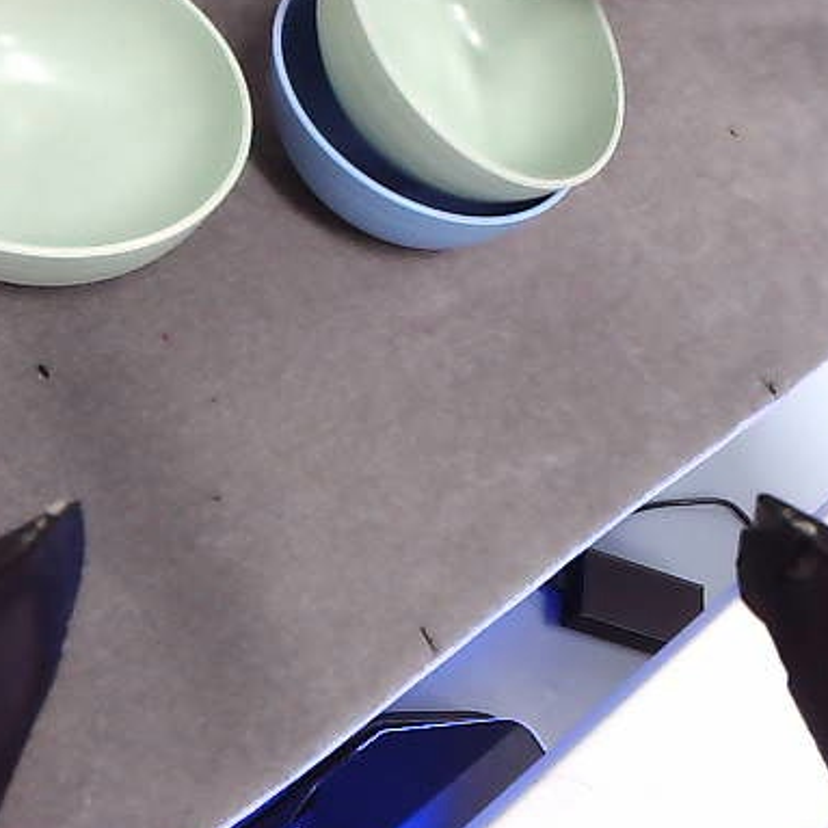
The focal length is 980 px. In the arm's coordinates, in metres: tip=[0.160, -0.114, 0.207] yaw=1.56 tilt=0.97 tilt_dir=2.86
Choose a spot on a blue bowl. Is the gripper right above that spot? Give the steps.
Blue bowl: pixel (346, 171)
Going straight down, the gripper lands at: (171, 791)
Offset right in the picture: about 0.029 m
Offset up in the picture: about 0.200 m
Picture right, in the arm's axes = (cos(yaw), sin(yaw)) = (cos(1.56), sin(1.56)) = (0.011, 1.000)
Picture up, in the arm's axes = (-sin(yaw), cos(yaw)) = (-1.000, 0.011)
Move = offset right * picture right + offset up * picture up = 0.029 * (0.011, 1.000) + 0.200 * (-1.000, 0.011) = (-0.200, 0.031) m
Goal = tip + move = (0.160, -0.114) + (-0.200, 0.031) = (-0.040, -0.083) m
Length of the move = sqrt((-0.200)^2 + 0.031^2) = 0.202 m
Lined up (within 0.02 m)? 0.202 >= 0.02, so no
